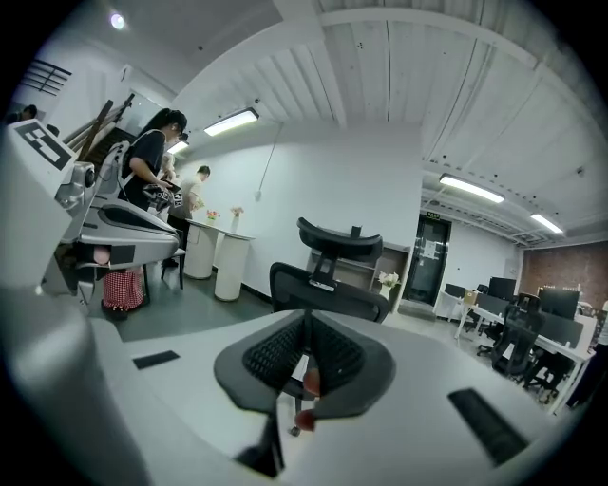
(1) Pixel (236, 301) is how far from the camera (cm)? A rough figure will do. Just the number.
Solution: 148
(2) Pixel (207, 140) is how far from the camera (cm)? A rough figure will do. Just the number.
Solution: 253
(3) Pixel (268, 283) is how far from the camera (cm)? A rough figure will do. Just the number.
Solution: 164
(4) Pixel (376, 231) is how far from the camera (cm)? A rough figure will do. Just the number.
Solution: 131
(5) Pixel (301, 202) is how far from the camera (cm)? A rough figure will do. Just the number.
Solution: 162
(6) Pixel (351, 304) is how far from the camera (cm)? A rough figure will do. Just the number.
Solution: 49
